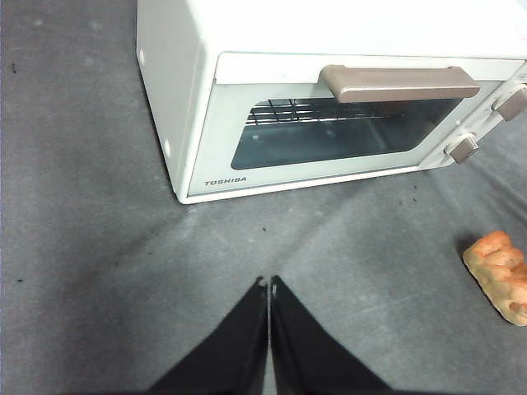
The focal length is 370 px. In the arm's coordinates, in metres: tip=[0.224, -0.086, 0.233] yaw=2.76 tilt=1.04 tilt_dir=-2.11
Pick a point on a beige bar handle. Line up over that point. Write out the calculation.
Beige bar handle: at (399, 83)
Going straight down, the gripper lands at: (200, 393)
Gap right in the image: about 0.100 m
Gap up in the image: about 0.168 m
Image right, in the arm's axes = (cos(yaw), sin(yaw)) = (cos(2.76), sin(2.76)) = (-0.928, 0.372)
Image up, in the arm's axes = (-sin(yaw), cos(yaw)) = (-0.372, -0.928)
Move = gap right * image right + gap up * image up = 0.100 * (-0.928, 0.372) + 0.168 * (-0.372, -0.928) = (-0.155, -0.119) m
Target = tip + move = (0.224, -0.086) + (-0.155, -0.119) = (0.069, -0.205) m
Length of the move = sqrt((-0.155)^2 + (-0.119)^2) = 0.195 m
Lined up to begin with (within 0.02 m)? 0.195 >= 0.02, so no
